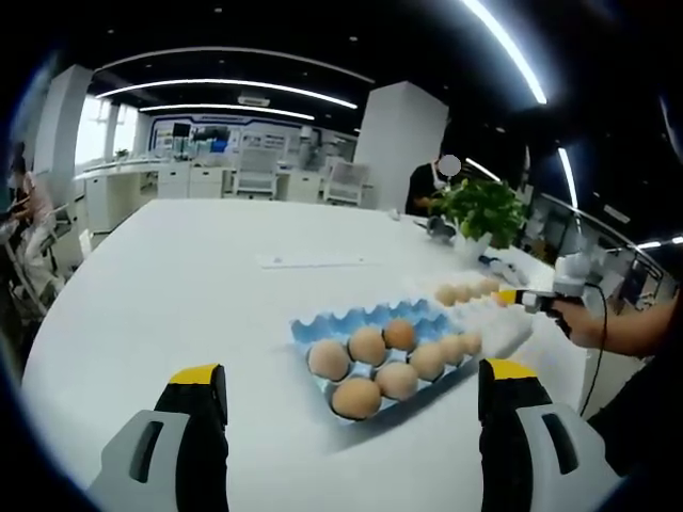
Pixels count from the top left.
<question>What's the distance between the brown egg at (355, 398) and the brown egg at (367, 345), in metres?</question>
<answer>0.07 meters</answer>
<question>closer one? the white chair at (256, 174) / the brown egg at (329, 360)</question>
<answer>the brown egg</answer>
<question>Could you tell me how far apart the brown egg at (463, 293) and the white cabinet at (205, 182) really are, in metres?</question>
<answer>2.48 meters</answer>
